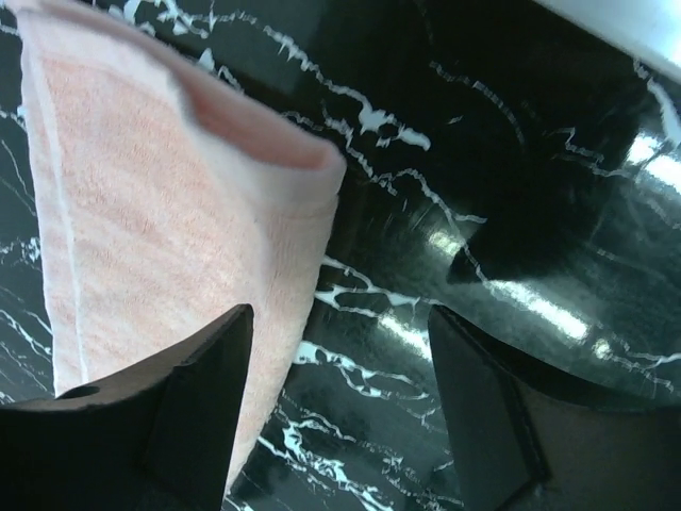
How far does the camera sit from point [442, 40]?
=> Approx. 122 mm
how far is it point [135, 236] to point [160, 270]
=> Approx. 22 mm
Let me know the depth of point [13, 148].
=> Approx. 240 mm
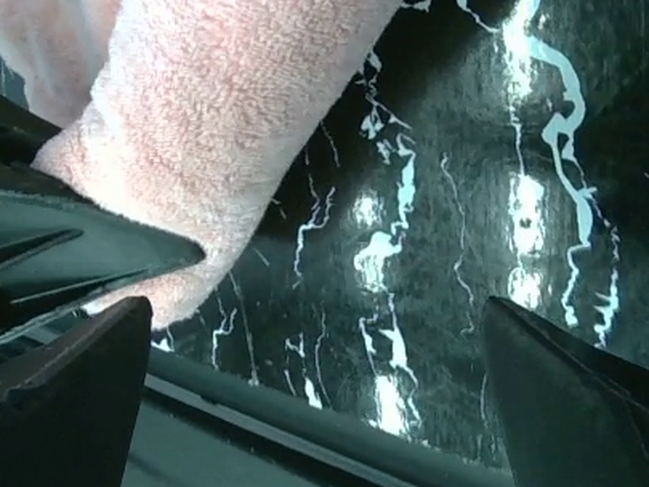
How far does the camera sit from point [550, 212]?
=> Approx. 171 mm
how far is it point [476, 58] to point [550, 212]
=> Approx. 46 mm
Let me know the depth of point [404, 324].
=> Approx. 219 mm
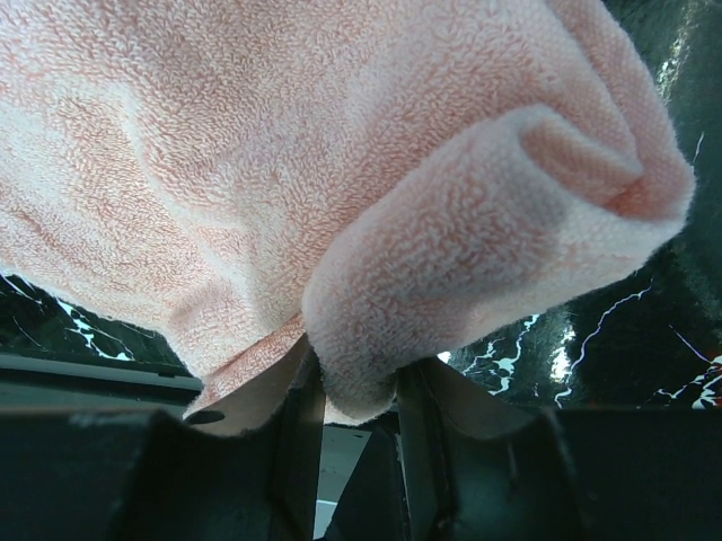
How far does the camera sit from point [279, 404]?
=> Approx. 81 mm
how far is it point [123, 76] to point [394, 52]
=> Approx. 68 mm
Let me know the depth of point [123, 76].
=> Approx. 110 mm
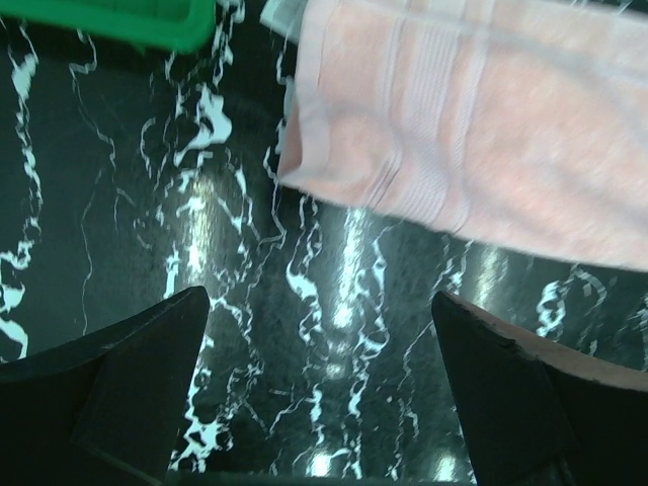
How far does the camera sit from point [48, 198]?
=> Approx. 280 mm
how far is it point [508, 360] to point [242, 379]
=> Approx. 272 mm
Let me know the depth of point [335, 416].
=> Approx. 341 mm
